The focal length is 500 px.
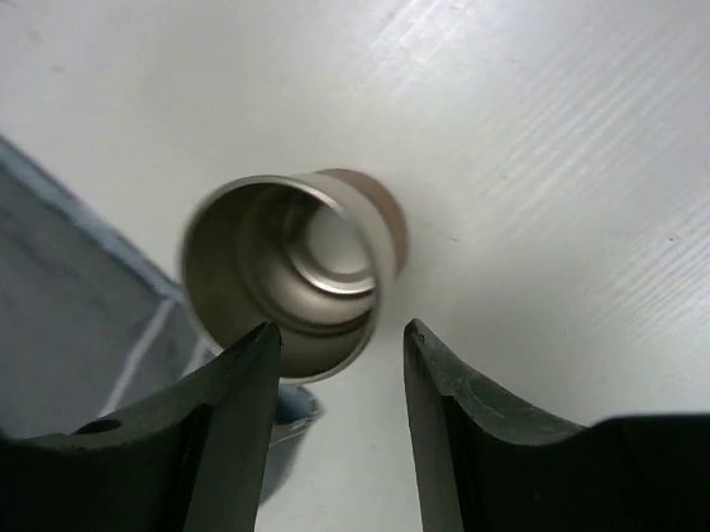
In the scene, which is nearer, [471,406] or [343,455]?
[471,406]

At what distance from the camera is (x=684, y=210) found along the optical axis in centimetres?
21.1

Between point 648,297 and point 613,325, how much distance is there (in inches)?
0.77

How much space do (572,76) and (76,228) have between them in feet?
0.901

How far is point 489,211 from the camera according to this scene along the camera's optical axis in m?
0.232

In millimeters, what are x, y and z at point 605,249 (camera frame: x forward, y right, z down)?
(223, 113, -7)

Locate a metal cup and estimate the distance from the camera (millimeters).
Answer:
[290,269], 253 millimeters

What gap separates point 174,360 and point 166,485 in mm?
239

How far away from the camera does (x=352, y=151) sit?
0.243 metres

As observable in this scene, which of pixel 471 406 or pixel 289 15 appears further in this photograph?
pixel 289 15

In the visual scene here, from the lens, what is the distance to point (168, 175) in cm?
27.3

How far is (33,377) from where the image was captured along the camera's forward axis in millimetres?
330

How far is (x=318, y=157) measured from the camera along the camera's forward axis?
24.8 centimetres

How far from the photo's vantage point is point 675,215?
0.212 metres

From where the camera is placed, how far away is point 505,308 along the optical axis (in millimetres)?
242

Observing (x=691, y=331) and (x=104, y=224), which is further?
(x=104, y=224)

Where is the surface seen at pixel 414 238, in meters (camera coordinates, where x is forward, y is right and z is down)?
(0.246, 0.029, -0.014)

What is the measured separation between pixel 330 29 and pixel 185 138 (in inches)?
3.75
